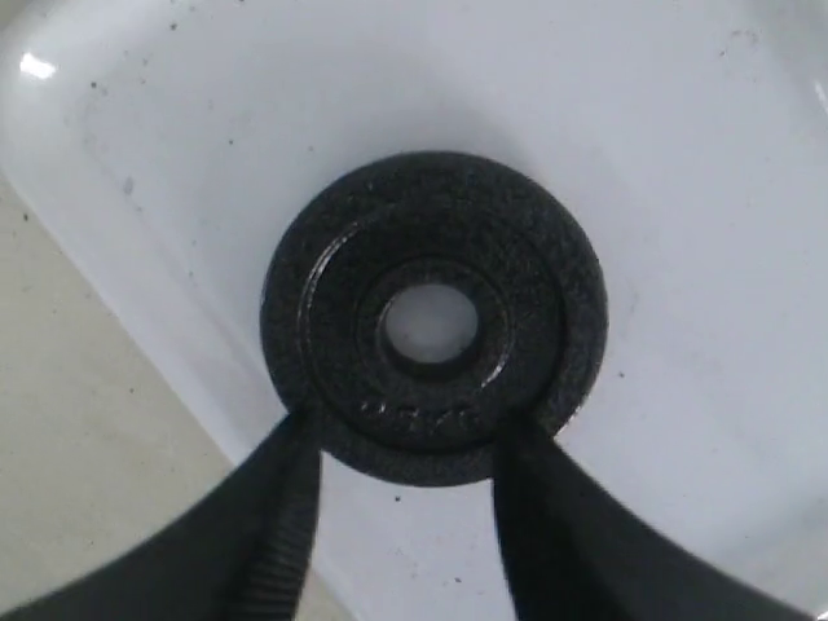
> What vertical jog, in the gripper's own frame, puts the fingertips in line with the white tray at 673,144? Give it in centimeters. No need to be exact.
up 5 cm
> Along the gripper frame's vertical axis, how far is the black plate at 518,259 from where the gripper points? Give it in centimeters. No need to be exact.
up 2 cm
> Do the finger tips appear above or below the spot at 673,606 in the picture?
above
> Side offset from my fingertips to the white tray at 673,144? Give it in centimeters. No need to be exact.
right 7 cm
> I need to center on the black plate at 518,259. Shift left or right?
right
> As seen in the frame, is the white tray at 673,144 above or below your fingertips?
above
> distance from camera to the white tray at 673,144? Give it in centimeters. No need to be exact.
~17 cm
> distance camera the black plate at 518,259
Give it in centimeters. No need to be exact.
~17 cm
